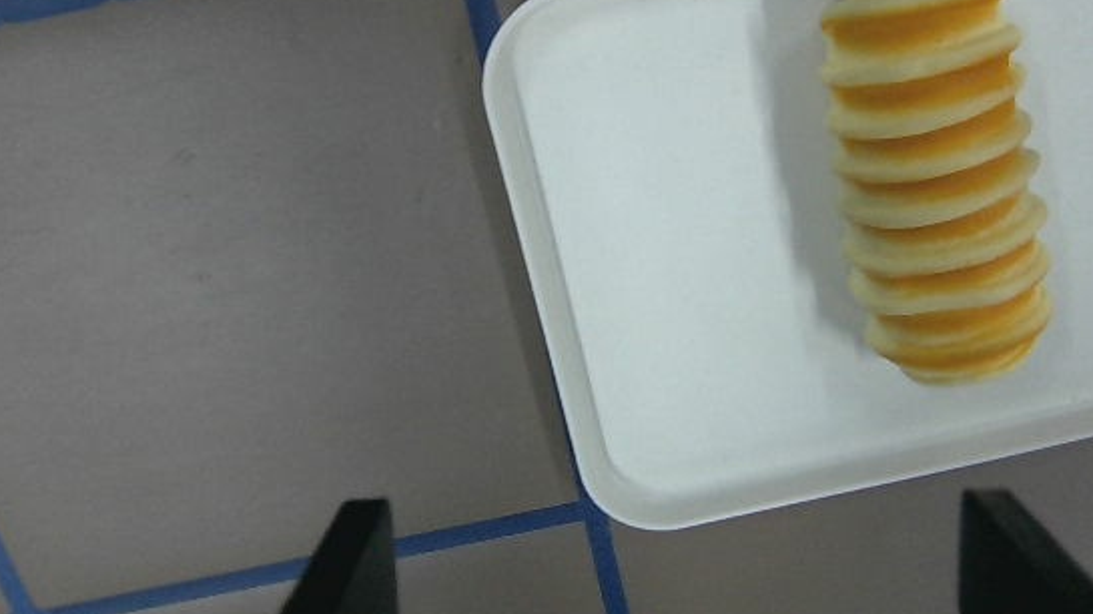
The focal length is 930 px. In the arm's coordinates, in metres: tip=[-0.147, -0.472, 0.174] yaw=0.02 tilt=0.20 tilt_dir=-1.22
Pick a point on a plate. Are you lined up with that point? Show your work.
Plate: pixel (658, 93)
Where the gripper would land: (602, 194)
Error right in the image ≈ 0.021 m
Error up in the image ≈ 0.037 m
Image right, in the arm's axes = (cos(yaw), sin(yaw)) = (cos(0.02), sin(0.02)) = (1.000, 0.020)
Image up, in the arm's axes = (-sin(yaw), cos(yaw)) = (-0.020, 1.000)
Move = error right × image right + error up × image up = 0.021 × (1.000, 0.020) + 0.037 × (-0.020, 1.000) = (0.020, 0.037) m
Target = tip + move = (-0.147, -0.472) + (0.020, 0.037) = (-0.127, -0.435) m
Distance to move = √(0.020² + 0.037²) = 0.042 m
Lined up (within 0.02 m)? 0.042 ≥ 0.02, so no
